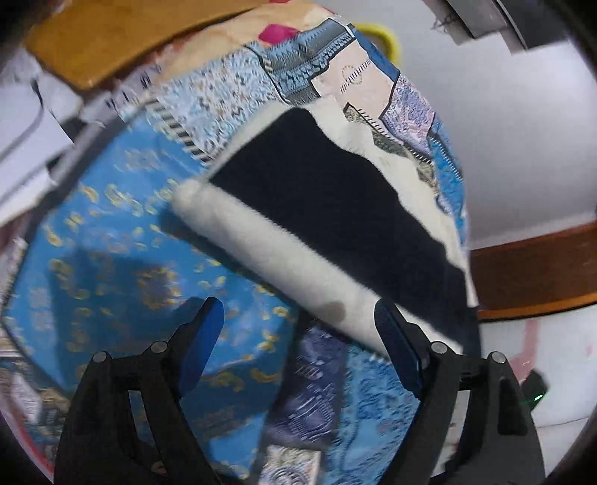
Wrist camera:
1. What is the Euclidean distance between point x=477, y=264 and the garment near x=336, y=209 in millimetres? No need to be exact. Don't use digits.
two thousand four hundred fifty-five millimetres
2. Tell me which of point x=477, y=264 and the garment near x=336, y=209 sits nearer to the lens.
the garment near x=336, y=209
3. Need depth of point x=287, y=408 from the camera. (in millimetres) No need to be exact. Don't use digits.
one hundred fifteen millimetres
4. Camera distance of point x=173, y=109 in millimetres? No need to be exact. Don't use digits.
one hundred forty-one millimetres
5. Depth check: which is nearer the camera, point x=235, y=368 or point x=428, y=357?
point x=428, y=357
